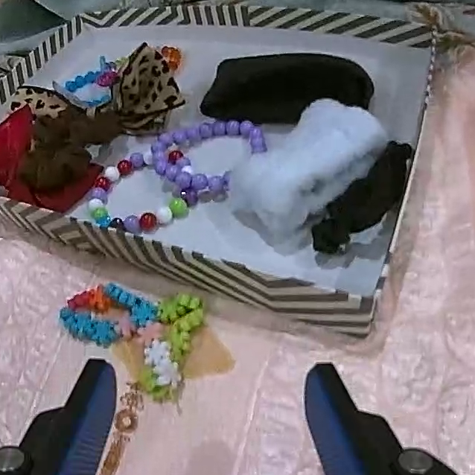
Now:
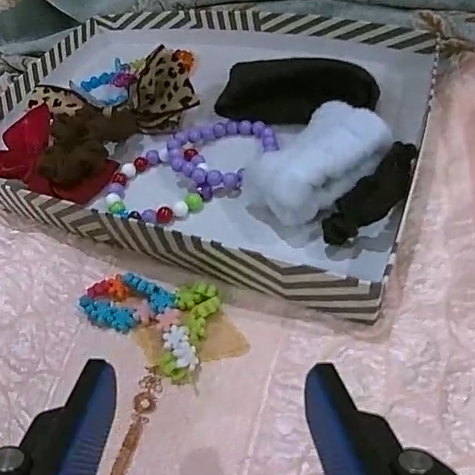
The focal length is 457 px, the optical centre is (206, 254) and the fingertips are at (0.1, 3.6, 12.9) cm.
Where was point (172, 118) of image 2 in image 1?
[156, 118]
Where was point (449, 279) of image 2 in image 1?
[446, 289]
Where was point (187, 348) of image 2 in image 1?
[169, 365]
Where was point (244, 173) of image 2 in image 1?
[230, 176]
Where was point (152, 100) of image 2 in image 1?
[136, 100]
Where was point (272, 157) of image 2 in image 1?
[260, 159]
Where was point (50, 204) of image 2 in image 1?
[31, 211]
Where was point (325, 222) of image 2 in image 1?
[315, 229]
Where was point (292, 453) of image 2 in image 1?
out of view
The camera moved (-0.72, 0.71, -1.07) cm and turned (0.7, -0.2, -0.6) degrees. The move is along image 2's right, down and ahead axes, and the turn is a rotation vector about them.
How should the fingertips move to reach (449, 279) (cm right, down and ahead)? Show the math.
Match in image 1: (446, 289)
Lens distortion: too large to triangulate
Estimated depth ≈ 19.8 cm
Right of the camera ≈ 11.7 cm
Down from the camera ≈ 1.2 cm
From the fingertips = (right, down, depth) - fingertips = (11.7, 1.2, 19.8) - (0.1, 3.6, 12.9) = (11.6, -2.4, 6.9) cm
Would closing now pinch that exact spot? no
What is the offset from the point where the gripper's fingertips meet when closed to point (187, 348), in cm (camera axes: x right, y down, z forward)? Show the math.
Match in image 1: (169, 365)
Lens distortion: small
Without the rotation = (169, 365) rotated by (-0.7, 0.2, 0.6) degrees = (169, 371)
Parallax in y = 371 - 348 = 23 px
Pixels from centre = 371 - 254 = 117 px
Depth = (focal length * move down - pixels from centre * move ahead) / parallax = (457 * 0.71 - 117 * (-1.07)) / 23 = (324.47 - (-125.19)) / 23 = 449.66 / 23 = 19.6 cm
Right of the camera = (x - centre x) * depth / focal length = (187 - 206) * 19.6 / 457 = -0.8 cm
Down from the camera = (y - centre y) * depth / focal length = (348 - 254) * 19.6 / 457 = 4.0 cm
From the fingertips = (right, down, depth) - fingertips = (-0.8, 4.0, 19.6) - (0.1, 3.6, 12.9) = (-0.9, 0.4, 6.7) cm
Would closing now pinch that exact spot? no
